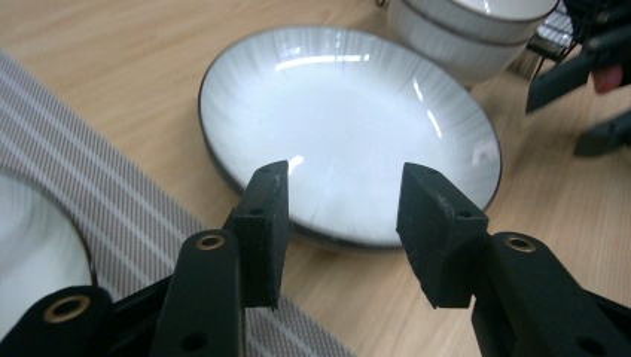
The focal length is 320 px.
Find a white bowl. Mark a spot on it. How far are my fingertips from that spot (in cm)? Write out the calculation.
Where the fingertips would meet: at (343, 200), depth ≈ 11.4 cm
White bowl: at (473, 60), depth ≈ 23.4 cm
Forward = object depth − fingertip depth = 23.4 − 11.4 = 12.0 cm
Right of the fingertips ≈ 10.6 cm
Down from the fingertips ≈ -9.4 cm
Total distance = √(forward² + right² + down²) = √(12.0² + 10.6² + (-9.4)²) = 18.6 cm
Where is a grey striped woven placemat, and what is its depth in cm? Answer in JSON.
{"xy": [133, 222], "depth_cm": 16.9}
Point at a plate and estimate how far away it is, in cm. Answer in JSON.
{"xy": [325, 100], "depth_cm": 23.2}
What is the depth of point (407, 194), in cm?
8.7
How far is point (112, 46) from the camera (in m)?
0.251
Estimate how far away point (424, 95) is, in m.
0.239
